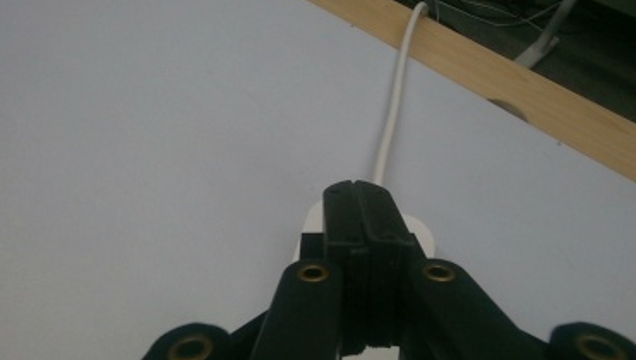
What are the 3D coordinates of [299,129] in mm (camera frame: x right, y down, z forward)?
(-13, -36, 265)

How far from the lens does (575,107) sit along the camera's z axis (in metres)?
0.33

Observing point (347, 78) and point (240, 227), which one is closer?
point (240, 227)

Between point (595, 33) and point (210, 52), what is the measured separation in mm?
1980

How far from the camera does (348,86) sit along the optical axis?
0.972ft

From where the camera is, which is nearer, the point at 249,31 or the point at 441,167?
the point at 441,167

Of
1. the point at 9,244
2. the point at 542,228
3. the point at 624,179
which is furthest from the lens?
the point at 624,179

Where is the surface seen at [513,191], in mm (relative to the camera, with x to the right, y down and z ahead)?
(131, 8, 251)

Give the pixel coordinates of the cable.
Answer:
(391,112)

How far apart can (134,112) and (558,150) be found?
30.8cm

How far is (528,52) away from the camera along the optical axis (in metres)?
1.53

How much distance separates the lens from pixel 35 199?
21.5cm

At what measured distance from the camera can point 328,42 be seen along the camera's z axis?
1.076 feet

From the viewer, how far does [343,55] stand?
12.53 inches

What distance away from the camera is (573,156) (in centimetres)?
27.4

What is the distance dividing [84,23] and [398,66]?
0.27m

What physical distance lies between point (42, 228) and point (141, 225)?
54mm

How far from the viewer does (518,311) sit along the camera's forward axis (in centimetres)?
20.3
